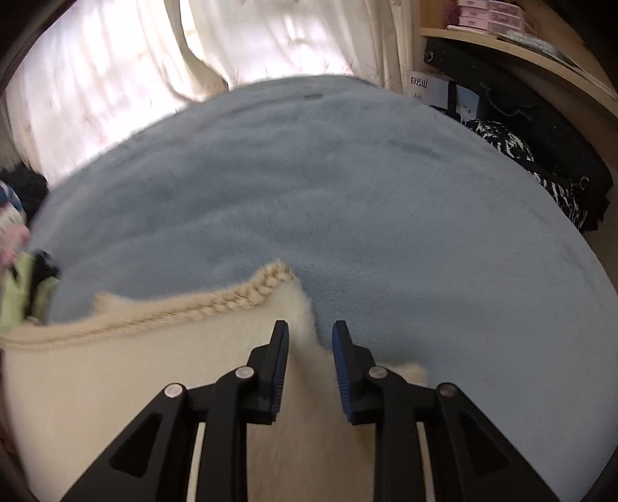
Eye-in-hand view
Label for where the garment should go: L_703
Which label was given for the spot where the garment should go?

The garment should go to the place labelled L_703.

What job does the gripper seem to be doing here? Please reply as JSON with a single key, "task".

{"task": "handling a piece of fabric, possibly a garment, laid on a cloth-covered surface"}

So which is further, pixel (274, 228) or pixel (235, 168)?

Pixel (235, 168).

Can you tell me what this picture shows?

A black two-fingered gripper is over a cream piece of fabric with a braided trim, lying on a blue-grey cloth surface, with light curtains behind and a wooden shelf at the right.

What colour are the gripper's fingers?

Black

